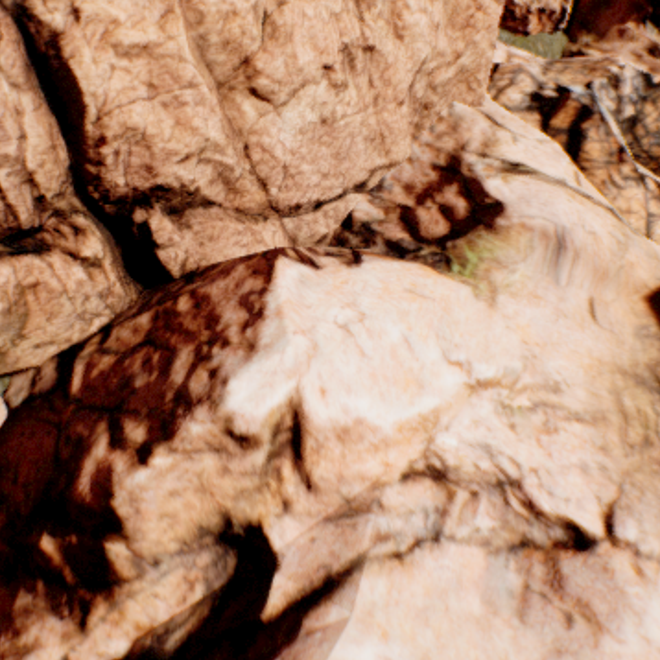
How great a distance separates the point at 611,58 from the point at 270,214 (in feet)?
21.4

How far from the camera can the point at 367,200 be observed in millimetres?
7555

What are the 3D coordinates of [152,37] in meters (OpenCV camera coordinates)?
(-1.87, -3.07, 5.65)

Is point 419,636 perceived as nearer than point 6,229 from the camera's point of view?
Yes

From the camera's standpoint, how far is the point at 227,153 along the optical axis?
6.52 metres

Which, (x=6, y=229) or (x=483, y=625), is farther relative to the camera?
(x=6, y=229)

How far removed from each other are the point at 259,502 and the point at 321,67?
4716 mm

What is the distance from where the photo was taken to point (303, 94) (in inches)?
260

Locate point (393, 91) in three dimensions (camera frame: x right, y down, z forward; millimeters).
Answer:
(804, -3051, 7163)

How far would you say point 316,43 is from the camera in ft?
21.0

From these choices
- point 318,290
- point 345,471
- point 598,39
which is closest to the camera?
point 345,471

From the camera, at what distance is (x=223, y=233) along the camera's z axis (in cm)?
668

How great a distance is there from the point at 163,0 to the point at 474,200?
167 inches

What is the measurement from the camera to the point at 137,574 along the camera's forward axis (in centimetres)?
478

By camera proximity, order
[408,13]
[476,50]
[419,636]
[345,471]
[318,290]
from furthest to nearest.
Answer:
1. [476,50]
2. [408,13]
3. [318,290]
4. [345,471]
5. [419,636]

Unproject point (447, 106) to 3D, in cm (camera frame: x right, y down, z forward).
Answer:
(161, -313, 790)

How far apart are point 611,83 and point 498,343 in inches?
199

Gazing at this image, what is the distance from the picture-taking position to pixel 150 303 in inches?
251

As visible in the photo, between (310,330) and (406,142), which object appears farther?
(406,142)

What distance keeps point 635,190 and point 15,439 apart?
8253 mm

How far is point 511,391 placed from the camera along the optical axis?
639 cm

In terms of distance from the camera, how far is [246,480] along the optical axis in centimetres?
491

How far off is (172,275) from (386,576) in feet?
12.4
